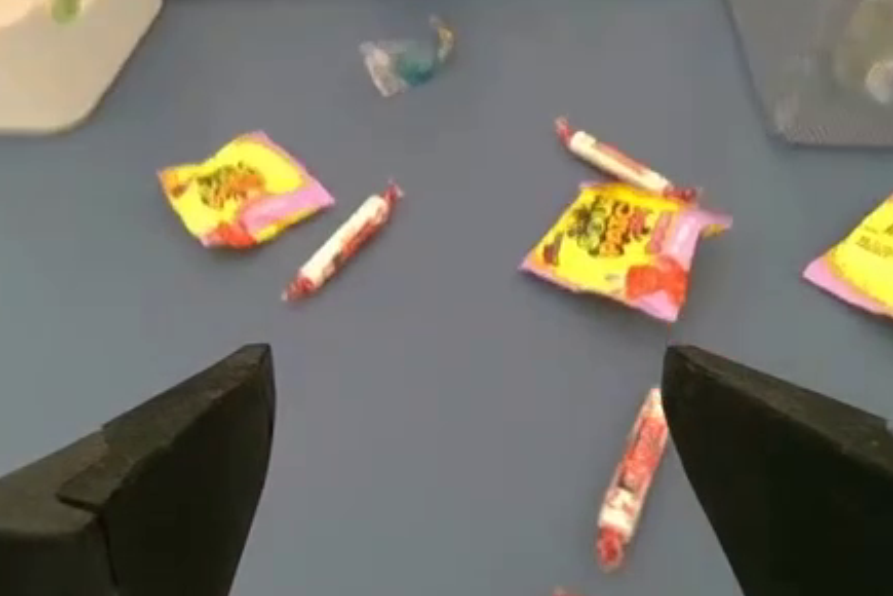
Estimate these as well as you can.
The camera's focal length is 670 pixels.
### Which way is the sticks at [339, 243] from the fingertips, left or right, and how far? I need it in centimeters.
4.6 centimeters to the left or so.

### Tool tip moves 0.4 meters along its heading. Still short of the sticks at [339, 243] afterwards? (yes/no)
No.

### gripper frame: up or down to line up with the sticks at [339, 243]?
Move the gripper down.

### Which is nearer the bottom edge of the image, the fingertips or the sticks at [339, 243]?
The fingertips are closer to the bottom edge than the sticks at [339, 243].

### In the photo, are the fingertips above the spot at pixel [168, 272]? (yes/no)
No.

